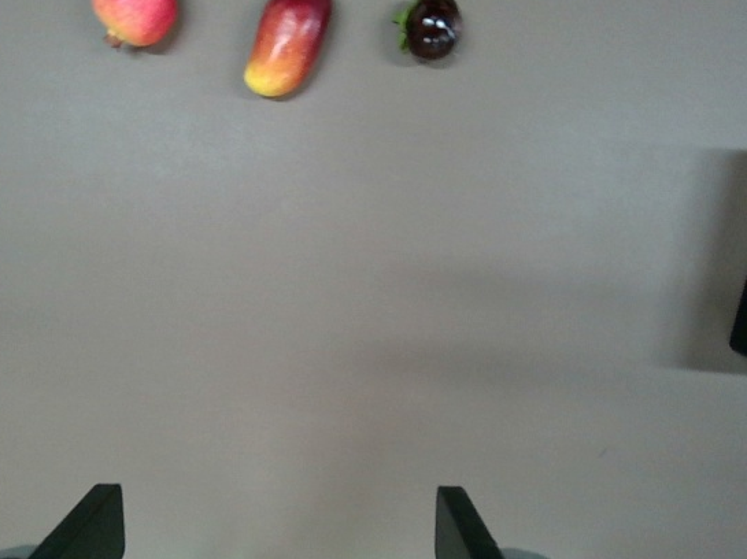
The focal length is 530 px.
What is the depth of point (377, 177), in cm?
59.8
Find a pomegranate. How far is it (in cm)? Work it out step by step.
Position in the image: (137, 8)
Endpoints: (95, 13), (178, 13)
Apparent span = 178 - 95 = 83 px
Physical span ≈ 8.1 cm
Distance from the camera = focal length * physical span / apparent span = 530 * 8.1 / 83 = 51.7 cm
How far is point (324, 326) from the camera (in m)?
0.640
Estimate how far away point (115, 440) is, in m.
0.691
